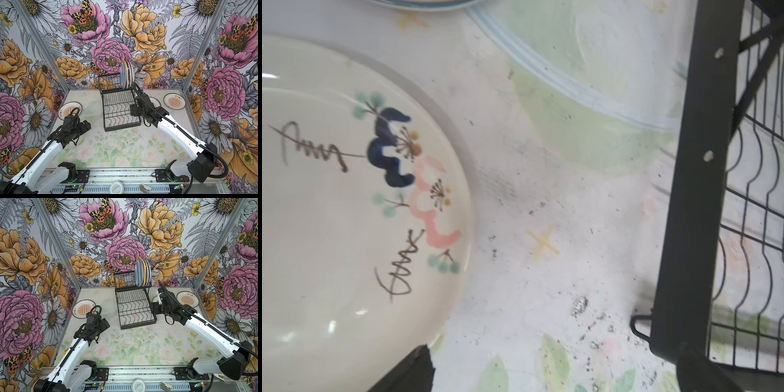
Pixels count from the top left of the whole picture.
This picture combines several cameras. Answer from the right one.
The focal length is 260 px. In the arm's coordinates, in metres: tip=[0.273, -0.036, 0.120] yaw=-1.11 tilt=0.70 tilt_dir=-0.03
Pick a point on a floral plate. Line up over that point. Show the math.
Floral plate: at (314, 230)
Going straight down, the gripper lands at: (499, 306)
Offset right in the picture: about -0.112 m
Offset up in the picture: about 0.049 m
Picture right, in the arm's axes = (cos(yaw), sin(yaw)) = (cos(-1.11), sin(-1.11)) = (0.445, -0.896)
Picture up, in the arm's axes = (-sin(yaw), cos(yaw)) = (0.896, 0.445)
Move = offset right * picture right + offset up * picture up = -0.112 * (0.445, -0.896) + 0.049 * (0.896, 0.445) = (-0.006, 0.122) m
New position = tip + move = (0.273, -0.036) + (-0.006, 0.122) = (0.267, 0.086) m
Distance to move = sqrt((-0.006)^2 + 0.122^2) = 0.122 m
Already lined up (within 0.02 m)? 0.122 >= 0.02, so no
